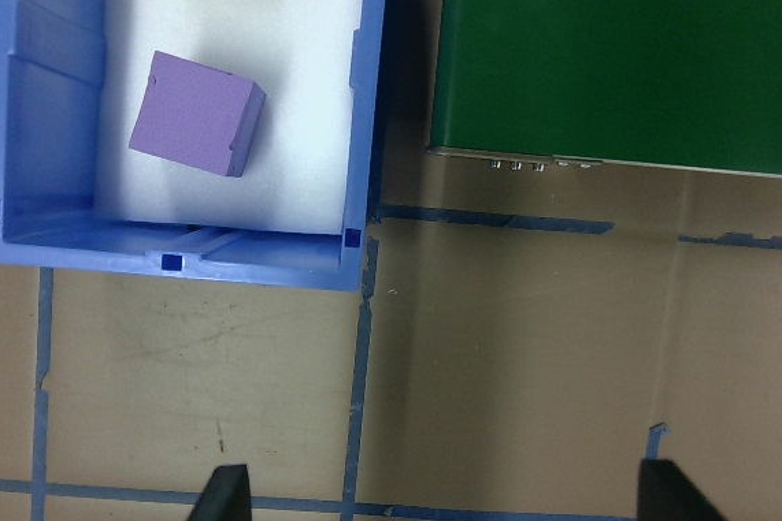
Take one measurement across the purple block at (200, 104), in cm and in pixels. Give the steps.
Actual size ≈ 6.1 cm
Edge pixels: (183, 163), (212, 67)
Apparent size = √((212 − 183)² + (163 − 67)²) = 100 px
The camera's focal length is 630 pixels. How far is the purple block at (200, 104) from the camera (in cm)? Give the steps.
Distance from the camera = focal length × actual size / apparent size = 630 × 6.1 / 100 = 38.4 cm
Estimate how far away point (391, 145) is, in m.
0.474
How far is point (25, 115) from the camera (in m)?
0.351
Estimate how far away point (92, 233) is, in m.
0.403
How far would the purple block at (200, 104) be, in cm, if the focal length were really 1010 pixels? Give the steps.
Distance from the camera = focal length × actual size / apparent size = 1010 × 6.1 / 100 = 61.6 cm
